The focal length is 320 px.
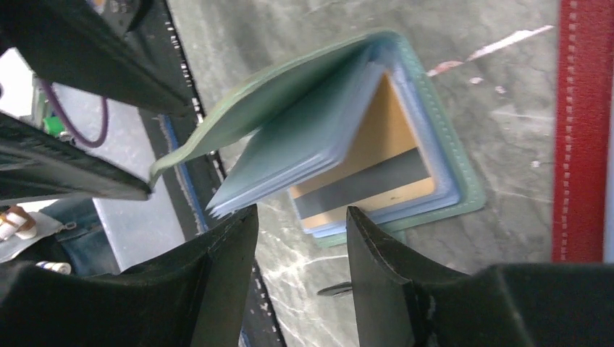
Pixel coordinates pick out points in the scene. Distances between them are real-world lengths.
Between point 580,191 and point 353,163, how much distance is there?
86 millimetres

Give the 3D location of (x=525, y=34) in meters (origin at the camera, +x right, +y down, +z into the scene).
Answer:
(0.069, -0.045, 0.102)

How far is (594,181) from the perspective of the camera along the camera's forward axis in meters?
0.094

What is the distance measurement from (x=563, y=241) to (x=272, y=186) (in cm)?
10.1

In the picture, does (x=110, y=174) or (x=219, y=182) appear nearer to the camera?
(x=110, y=174)

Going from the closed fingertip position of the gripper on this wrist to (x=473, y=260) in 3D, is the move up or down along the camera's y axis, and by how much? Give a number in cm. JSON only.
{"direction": "down", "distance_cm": 2.0}

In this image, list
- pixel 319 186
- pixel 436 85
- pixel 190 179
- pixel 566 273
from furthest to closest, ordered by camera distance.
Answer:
pixel 190 179 > pixel 319 186 > pixel 436 85 > pixel 566 273

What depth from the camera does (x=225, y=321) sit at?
95 millimetres

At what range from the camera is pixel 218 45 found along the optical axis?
216 mm

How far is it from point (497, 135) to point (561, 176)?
2.4cm

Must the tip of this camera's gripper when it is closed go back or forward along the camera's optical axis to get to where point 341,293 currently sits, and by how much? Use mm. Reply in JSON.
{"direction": "forward", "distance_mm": 50}

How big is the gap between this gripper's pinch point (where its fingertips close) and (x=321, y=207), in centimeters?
2.9

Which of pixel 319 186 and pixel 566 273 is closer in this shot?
pixel 566 273

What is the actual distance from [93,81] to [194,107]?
116mm

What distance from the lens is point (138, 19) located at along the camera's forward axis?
27.7 centimetres

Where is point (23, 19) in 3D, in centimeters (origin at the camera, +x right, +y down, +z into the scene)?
(-11.2, -5.9, 12.1)

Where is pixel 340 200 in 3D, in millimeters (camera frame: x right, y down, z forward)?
(15, 15, 166)

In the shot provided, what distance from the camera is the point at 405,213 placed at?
0.147 metres

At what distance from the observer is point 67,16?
11.8 centimetres

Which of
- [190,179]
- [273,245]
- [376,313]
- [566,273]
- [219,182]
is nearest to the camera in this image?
[566,273]

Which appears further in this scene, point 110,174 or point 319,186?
point 319,186

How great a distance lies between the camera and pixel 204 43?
0.742 feet

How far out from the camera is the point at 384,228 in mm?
159

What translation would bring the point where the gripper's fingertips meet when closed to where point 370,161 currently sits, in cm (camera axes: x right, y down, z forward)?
(3.3, -2.4, -0.2)

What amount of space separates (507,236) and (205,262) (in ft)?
0.367

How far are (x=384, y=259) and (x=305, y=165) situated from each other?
37 millimetres

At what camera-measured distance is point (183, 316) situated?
65mm
